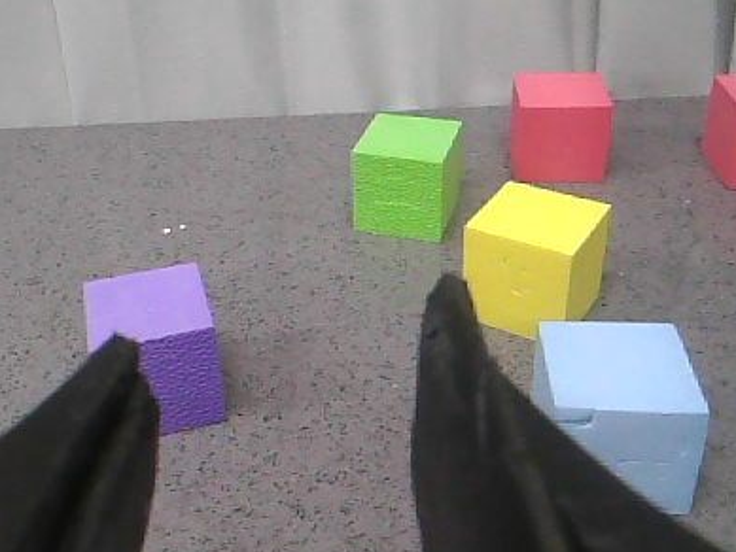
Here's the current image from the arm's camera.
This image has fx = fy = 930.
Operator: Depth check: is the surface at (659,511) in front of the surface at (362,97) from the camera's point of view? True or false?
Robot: True
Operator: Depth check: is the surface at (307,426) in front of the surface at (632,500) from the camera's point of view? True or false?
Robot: False
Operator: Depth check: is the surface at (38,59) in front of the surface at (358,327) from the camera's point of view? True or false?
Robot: False
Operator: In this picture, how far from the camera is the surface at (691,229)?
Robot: It's 62 cm away.
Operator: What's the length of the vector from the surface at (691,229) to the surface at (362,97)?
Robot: approx 29 cm
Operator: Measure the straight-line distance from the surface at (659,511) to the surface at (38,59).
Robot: That's roughly 75 cm.
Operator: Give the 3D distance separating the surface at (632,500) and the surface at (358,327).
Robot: Roughly 45 cm.
